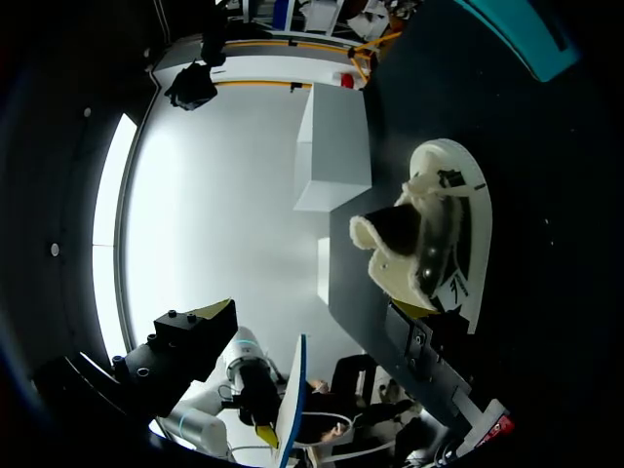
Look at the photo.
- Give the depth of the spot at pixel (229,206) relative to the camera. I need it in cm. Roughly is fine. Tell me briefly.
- 154 cm.
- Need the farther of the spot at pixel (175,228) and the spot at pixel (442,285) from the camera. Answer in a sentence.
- The spot at pixel (175,228) sits farther back.
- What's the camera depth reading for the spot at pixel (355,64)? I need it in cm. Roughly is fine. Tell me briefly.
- 146 cm, roughly.
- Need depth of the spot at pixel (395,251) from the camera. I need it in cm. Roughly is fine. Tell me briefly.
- Maybe 15 cm.
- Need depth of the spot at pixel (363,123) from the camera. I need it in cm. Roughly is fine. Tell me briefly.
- Roughly 46 cm from the viewpoint.
